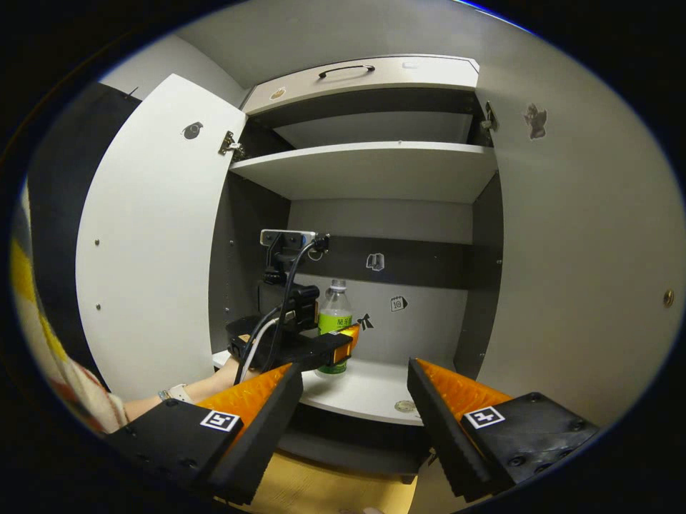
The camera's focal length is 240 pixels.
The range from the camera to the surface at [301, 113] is 39.6 centimetres.
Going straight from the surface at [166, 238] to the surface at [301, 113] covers 38.3 centimetres.
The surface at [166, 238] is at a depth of 28.2 centimetres.
